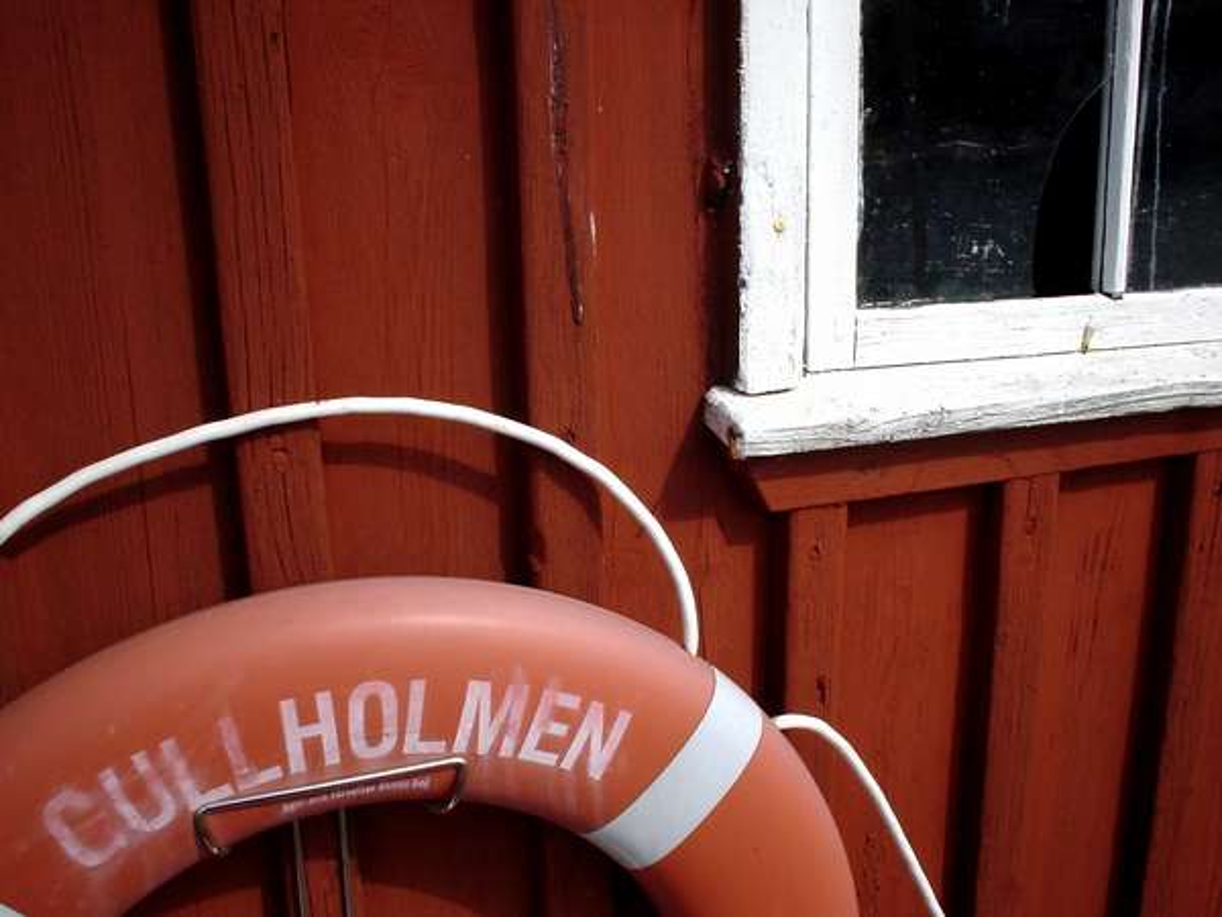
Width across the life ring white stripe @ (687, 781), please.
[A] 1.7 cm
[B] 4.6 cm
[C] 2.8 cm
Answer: B
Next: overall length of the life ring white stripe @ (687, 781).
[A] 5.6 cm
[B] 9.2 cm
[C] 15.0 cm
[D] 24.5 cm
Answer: C
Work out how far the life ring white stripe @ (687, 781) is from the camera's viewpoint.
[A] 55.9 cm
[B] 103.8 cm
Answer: B
